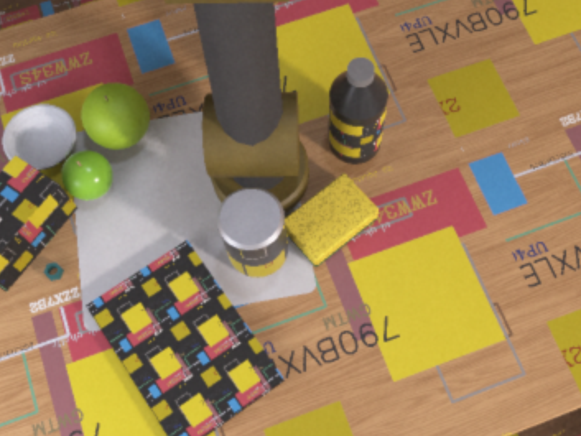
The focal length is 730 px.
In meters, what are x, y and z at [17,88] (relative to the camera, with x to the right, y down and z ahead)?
(-0.367, -0.174, 1.004)

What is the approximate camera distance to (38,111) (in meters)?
0.967

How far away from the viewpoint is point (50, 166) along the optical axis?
36.65 inches

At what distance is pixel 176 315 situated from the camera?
864 mm

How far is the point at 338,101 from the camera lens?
835 mm

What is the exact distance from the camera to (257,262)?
2.732 feet

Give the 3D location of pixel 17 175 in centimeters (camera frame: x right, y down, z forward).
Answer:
(-32.0, -5.0, 87.3)

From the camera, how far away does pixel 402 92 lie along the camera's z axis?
978 mm

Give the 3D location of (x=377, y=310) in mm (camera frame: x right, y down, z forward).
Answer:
(104, 110, 870)

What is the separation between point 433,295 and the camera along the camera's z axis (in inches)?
34.41

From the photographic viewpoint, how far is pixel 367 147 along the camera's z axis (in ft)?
2.967

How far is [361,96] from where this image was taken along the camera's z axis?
81.9 cm
